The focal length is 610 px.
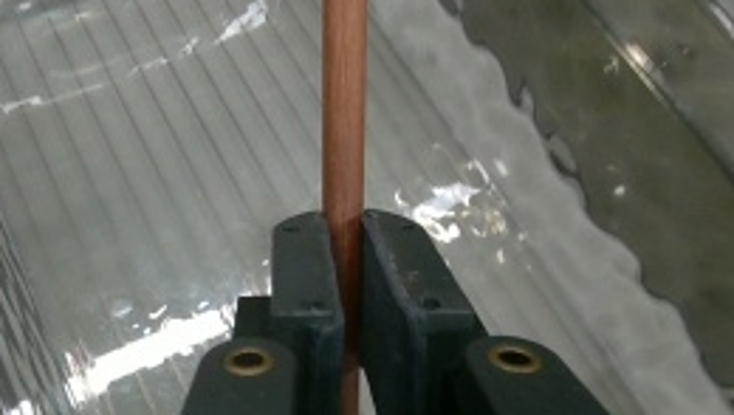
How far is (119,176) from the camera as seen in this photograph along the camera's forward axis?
0.617ft

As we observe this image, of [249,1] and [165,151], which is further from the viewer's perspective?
[249,1]

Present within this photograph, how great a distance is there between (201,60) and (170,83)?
0.014 meters

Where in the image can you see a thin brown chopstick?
(345, 94)

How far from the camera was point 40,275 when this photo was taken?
170mm

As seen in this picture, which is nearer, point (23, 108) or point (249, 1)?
point (23, 108)

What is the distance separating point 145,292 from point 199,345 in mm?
23

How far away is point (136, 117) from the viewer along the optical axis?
0.650ft

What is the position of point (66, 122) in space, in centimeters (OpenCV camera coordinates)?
(-9.9, -2.8, 19.1)

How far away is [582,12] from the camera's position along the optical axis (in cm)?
15.8

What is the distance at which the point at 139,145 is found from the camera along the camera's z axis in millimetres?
194

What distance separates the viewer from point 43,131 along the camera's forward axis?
188 mm

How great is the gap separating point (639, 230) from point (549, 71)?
0.048 m

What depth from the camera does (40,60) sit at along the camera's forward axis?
0.199m

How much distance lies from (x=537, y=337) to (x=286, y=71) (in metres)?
0.122

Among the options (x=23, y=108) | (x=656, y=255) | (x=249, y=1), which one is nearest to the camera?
(x=656, y=255)

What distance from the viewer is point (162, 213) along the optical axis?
0.186 m

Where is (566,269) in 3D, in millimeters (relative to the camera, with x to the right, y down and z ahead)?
(62, 20, 200)
